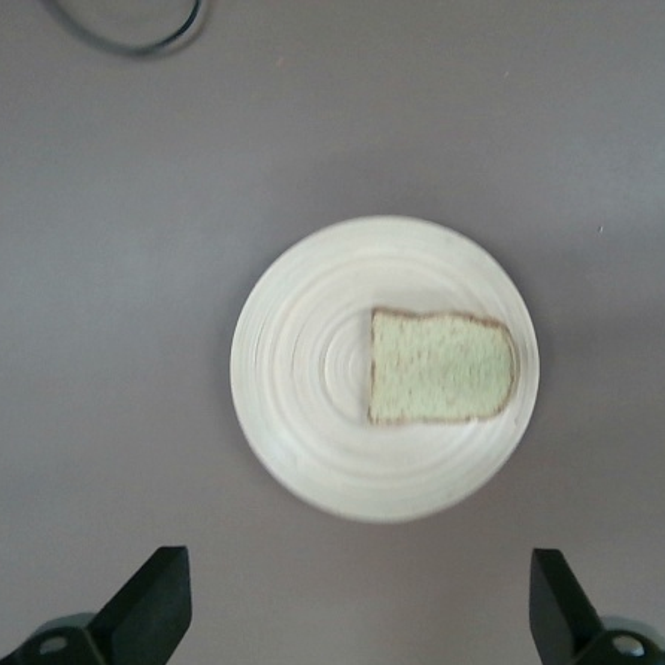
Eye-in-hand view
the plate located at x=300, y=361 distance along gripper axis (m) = 0.428
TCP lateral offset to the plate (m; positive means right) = -0.088
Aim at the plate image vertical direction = up
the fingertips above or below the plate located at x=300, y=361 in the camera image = below
